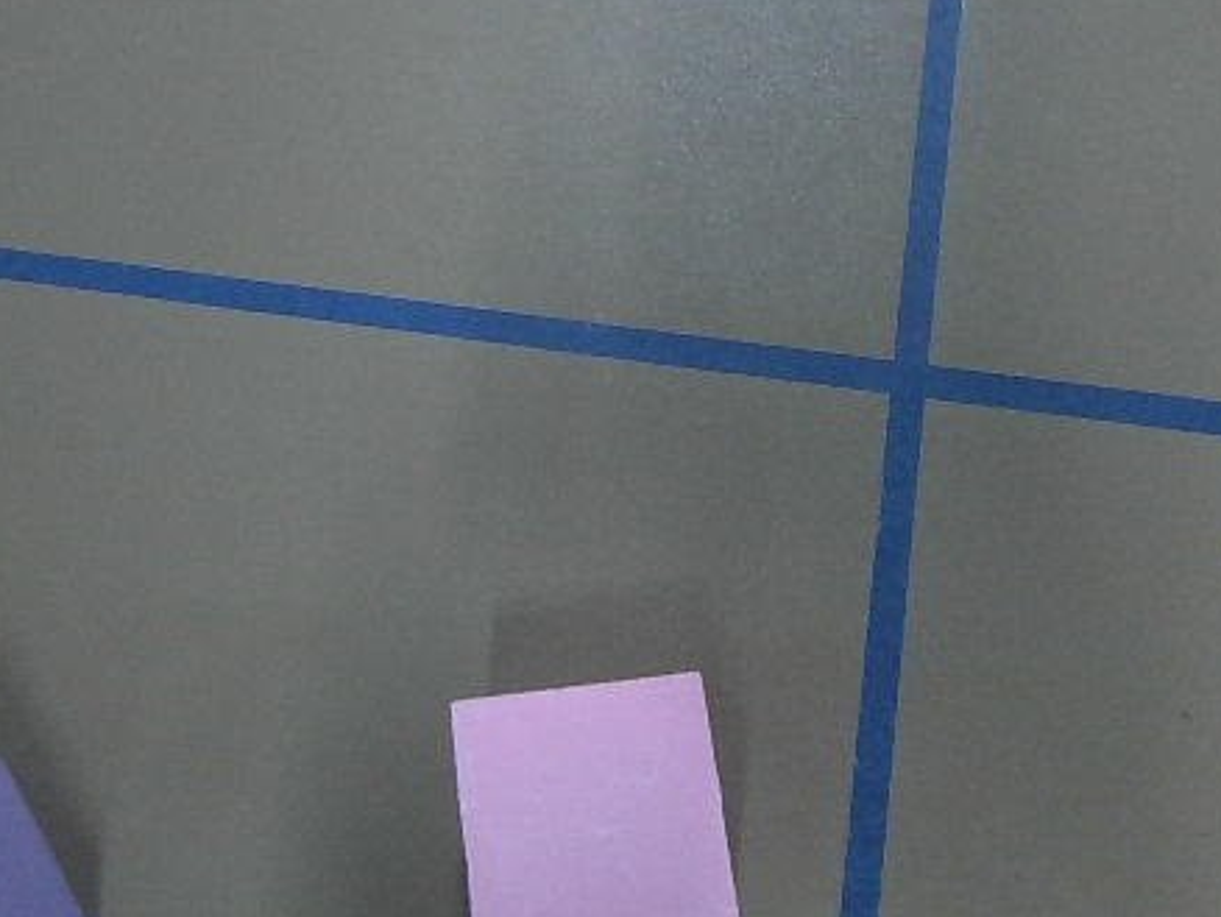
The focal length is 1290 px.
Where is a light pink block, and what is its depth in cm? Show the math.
Pixel: (600, 871)
Edges: (468, 846), (719, 815)
Apparent size = sqrt((719 - 468)^2 + (846 - 815)^2) = 253 px
Real size: about 5.8 cm
Distance from the camera = focal length * real size / apparent size = 1290 * 5.8 / 253 = 29.6 cm
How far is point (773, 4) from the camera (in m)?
0.415
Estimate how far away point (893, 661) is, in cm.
36.0
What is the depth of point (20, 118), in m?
0.422
